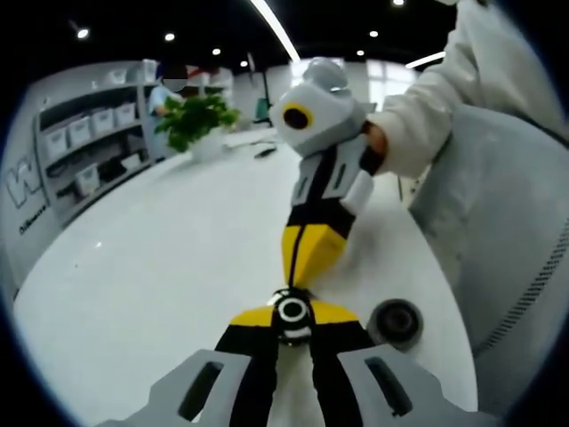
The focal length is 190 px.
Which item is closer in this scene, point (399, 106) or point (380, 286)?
point (380, 286)

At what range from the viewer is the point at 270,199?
314mm

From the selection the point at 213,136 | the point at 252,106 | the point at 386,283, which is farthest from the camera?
the point at 252,106

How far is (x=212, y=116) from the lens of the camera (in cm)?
60.0

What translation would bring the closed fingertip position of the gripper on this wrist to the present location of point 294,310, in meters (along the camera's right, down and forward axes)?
(0.001, 0.007, 0.006)

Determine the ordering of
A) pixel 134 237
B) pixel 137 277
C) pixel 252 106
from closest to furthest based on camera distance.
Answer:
pixel 137 277 < pixel 134 237 < pixel 252 106

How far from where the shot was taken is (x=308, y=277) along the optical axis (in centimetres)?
12.5

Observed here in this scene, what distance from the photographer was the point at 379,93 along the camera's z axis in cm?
357.2

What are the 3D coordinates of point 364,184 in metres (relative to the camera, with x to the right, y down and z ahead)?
(0.055, -0.024, 0.127)

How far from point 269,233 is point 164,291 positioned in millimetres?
145

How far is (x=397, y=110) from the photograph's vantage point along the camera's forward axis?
173mm

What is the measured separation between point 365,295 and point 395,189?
9.46 inches

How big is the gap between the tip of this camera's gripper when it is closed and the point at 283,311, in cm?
1.2

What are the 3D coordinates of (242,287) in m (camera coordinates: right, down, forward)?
(-0.043, 0.065, 0.164)

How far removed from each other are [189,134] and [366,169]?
0.69 metres

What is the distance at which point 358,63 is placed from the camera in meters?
3.32

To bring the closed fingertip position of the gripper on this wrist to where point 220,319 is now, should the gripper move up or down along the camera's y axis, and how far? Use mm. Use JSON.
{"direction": "down", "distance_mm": 27}

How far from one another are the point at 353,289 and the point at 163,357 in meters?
0.17

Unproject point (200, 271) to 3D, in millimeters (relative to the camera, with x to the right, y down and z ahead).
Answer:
(-95, 59, 183)

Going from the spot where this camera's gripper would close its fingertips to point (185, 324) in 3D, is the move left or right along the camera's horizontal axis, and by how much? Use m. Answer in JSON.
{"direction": "left", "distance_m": 0.094}

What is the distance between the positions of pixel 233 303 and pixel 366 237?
0.16 m

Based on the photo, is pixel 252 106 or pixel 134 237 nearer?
pixel 134 237

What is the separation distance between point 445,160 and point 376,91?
4.96 m

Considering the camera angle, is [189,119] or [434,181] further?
[189,119]

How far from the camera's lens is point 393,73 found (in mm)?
3215

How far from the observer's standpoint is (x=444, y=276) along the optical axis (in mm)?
136

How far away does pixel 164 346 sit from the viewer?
0.346 ft
